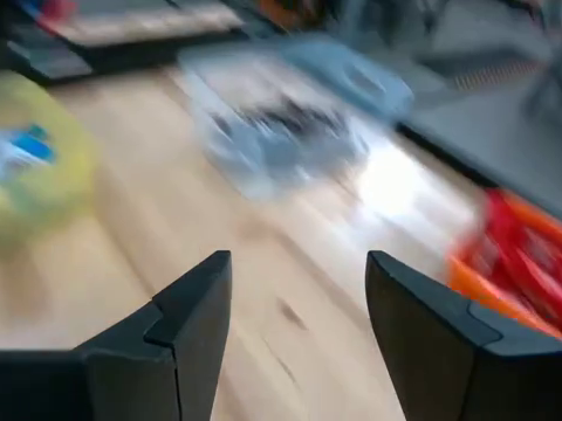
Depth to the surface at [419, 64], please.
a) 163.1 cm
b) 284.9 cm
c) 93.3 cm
b) 284.9 cm
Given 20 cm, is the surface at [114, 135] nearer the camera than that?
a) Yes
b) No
b) No
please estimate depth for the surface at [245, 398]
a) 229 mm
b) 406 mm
a) 229 mm
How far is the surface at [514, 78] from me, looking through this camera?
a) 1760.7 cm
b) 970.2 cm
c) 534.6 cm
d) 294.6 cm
d) 294.6 cm
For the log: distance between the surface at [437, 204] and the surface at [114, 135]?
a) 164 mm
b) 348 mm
b) 348 mm
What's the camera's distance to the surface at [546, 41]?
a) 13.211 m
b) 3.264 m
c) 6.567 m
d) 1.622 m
b) 3.264 m
